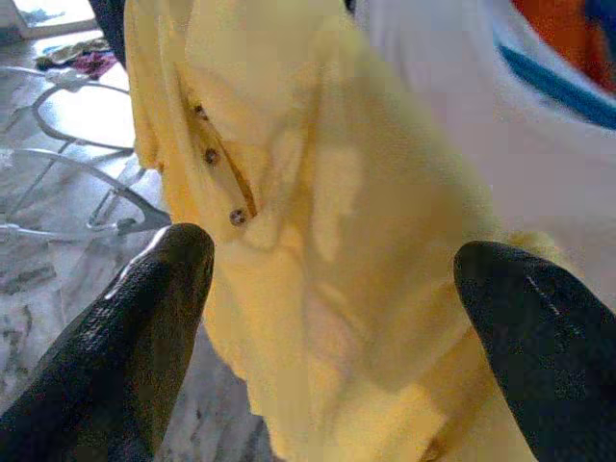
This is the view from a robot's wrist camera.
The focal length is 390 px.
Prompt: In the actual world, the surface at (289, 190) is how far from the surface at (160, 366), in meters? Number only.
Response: 0.129

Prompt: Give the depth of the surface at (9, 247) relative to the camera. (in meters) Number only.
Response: 1.054

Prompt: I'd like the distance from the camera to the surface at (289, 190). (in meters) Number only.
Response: 0.189

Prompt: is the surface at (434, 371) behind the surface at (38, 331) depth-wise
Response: no

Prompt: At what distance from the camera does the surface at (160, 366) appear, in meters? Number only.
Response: 0.069

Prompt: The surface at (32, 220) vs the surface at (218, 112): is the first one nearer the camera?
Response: no

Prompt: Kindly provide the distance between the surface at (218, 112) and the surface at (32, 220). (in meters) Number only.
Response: 1.183

